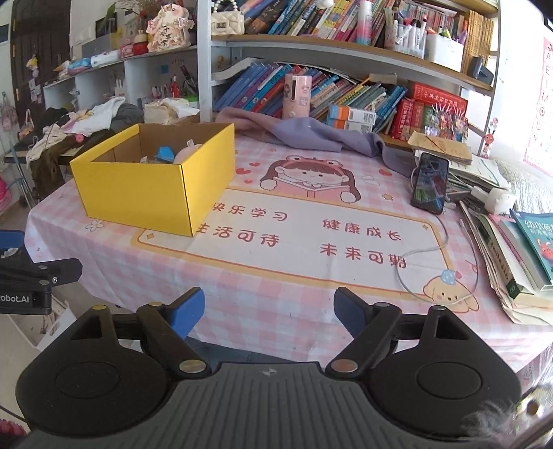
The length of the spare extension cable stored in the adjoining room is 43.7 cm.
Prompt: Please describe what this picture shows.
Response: The picture shows a black two-fingered gripper in front of a table with a pink checked covering, on which there are a yellow box, a black phone-like device and stacks of papers, with shelves of books behind.

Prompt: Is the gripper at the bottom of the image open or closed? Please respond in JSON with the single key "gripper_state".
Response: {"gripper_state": "open"}

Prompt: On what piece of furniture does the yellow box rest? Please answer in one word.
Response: Table

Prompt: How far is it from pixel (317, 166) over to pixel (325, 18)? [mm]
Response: ~511 mm.

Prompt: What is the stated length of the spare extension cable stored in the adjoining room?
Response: The stated length of the spare extension cable is 43.7 cm.

